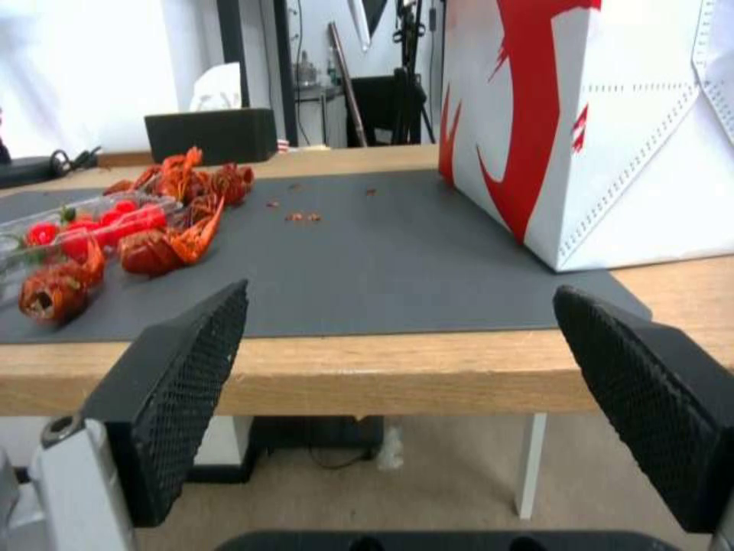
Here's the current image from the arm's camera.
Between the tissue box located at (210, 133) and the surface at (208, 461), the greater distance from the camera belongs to the surface at (208, 461).
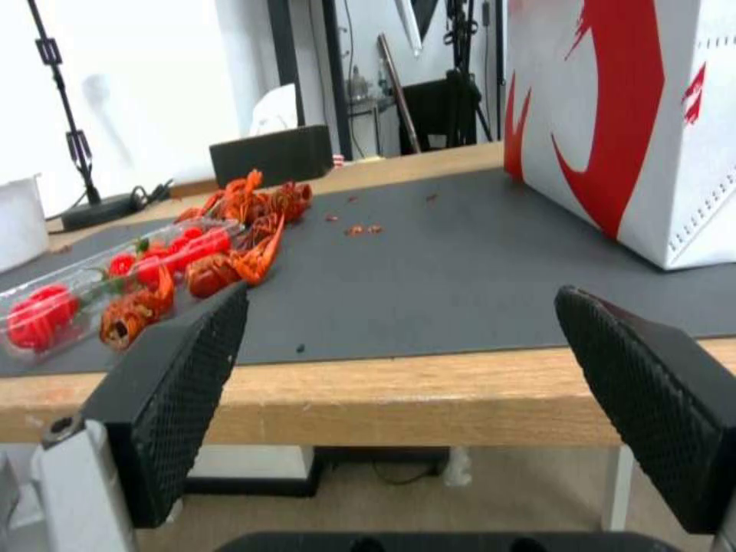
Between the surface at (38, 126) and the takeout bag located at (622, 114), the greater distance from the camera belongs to the surface at (38, 126).
